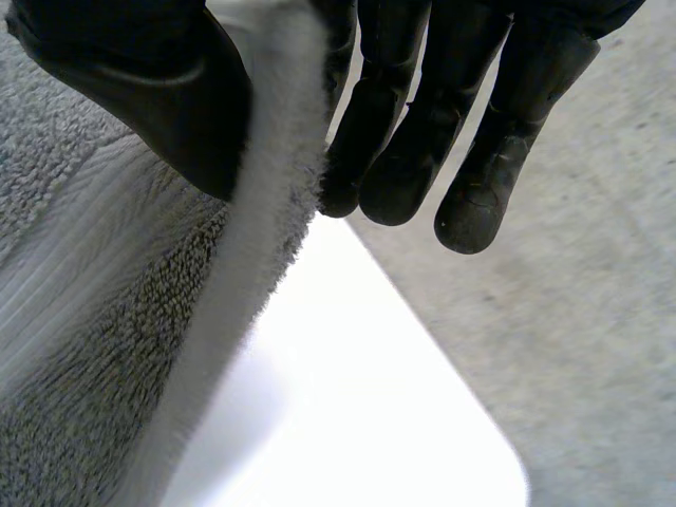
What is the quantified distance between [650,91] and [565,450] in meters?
0.469

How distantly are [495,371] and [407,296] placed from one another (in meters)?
0.166

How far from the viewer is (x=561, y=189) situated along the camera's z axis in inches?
20.39

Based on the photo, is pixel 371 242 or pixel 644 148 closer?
pixel 644 148

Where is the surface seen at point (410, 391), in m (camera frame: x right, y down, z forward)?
(0.093, 0.173, 0.510)

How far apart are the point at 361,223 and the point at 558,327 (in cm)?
31.2

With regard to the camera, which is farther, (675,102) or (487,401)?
(487,401)

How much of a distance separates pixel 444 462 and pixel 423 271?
0.853ft

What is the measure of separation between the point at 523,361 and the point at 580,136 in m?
0.305

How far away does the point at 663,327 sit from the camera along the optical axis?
0.492m

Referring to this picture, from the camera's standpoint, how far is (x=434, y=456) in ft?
1.523

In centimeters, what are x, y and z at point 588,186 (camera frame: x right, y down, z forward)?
(31.0, -7.7, 50.3)

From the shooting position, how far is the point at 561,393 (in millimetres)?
561

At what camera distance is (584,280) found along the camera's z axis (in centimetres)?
52.4

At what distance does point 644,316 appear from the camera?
0.499 meters

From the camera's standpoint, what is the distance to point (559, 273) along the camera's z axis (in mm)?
536

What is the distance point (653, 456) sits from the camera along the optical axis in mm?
520

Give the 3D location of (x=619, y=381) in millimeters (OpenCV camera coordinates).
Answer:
(363, 168, 524)

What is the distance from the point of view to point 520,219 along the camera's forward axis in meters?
0.547

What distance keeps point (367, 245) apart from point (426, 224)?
0.102 metres
